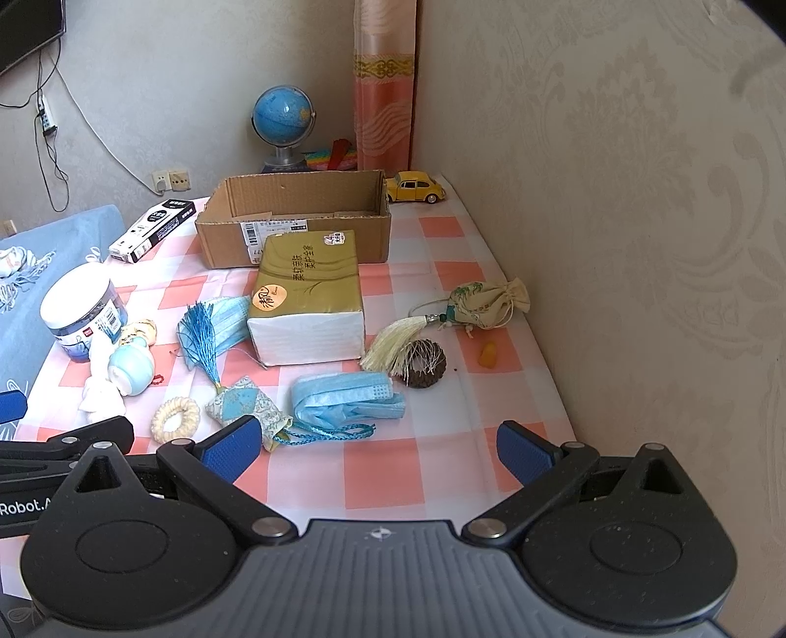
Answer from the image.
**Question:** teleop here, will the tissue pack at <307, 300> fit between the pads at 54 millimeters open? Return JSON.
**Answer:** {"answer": false}

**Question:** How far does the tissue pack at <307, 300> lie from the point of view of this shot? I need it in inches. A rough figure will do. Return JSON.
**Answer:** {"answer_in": 12}

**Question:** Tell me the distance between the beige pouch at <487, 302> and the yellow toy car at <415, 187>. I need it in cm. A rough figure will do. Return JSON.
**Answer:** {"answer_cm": 27}

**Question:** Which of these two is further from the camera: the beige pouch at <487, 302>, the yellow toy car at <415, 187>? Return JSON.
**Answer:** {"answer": "yellow toy car"}

